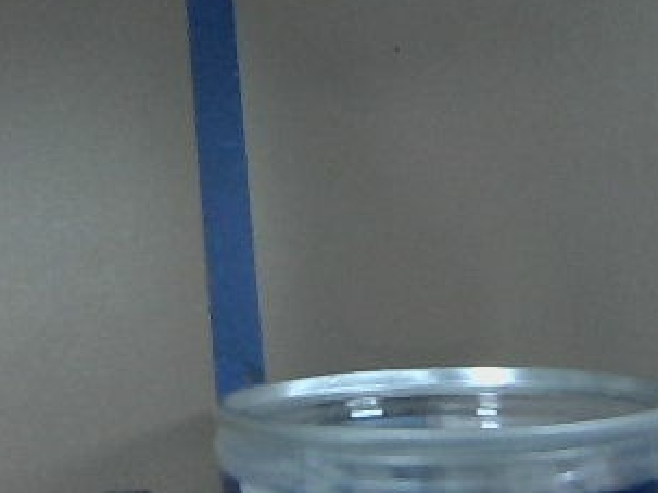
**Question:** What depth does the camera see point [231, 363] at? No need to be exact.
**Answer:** About 8 in

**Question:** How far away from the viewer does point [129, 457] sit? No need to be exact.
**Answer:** About 8 in

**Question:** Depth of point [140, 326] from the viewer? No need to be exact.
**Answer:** About 8 in

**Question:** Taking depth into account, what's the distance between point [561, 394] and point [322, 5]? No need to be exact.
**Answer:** About 4 in

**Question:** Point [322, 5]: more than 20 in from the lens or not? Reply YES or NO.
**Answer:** NO

